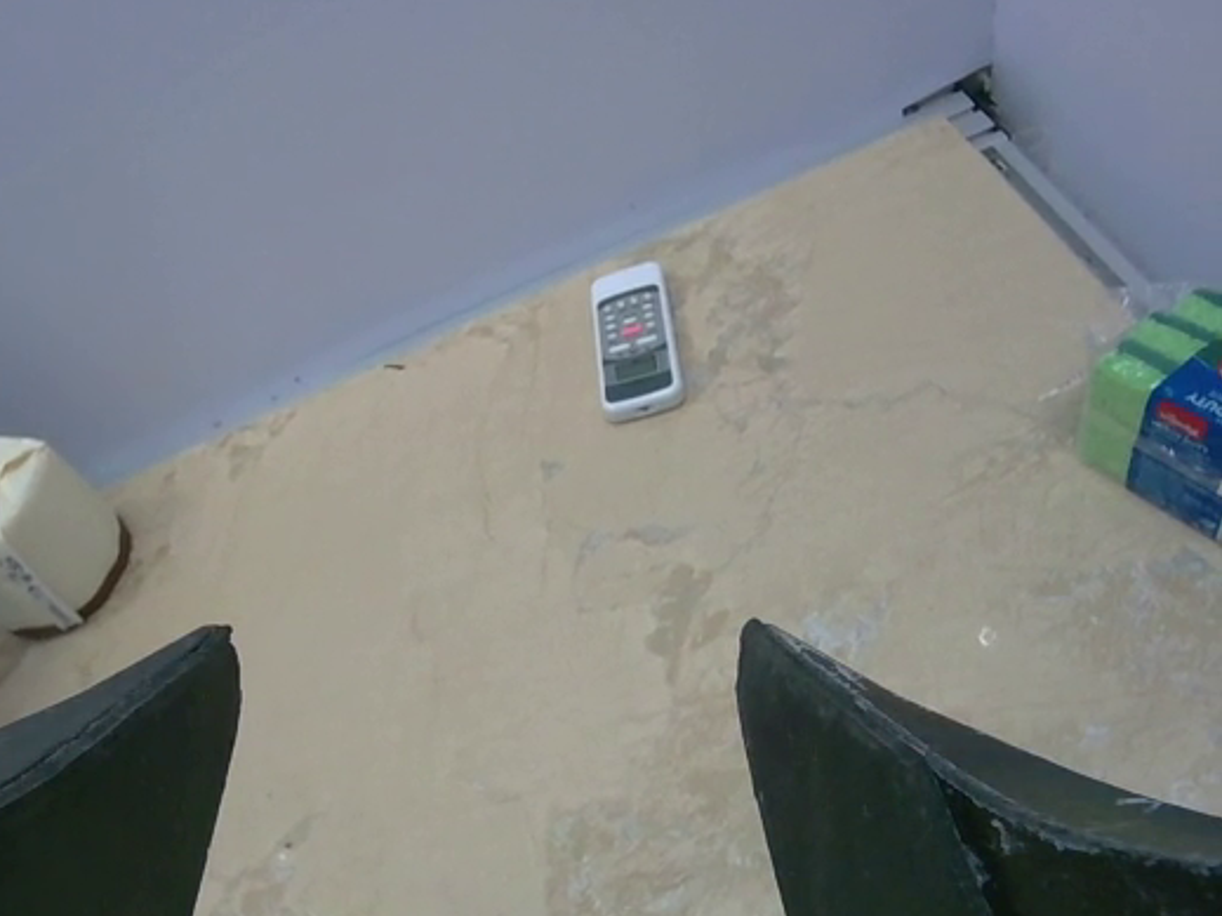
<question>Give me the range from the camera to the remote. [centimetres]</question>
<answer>About 64.0 cm.</answer>
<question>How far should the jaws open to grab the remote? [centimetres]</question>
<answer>About 5.2 cm.</answer>
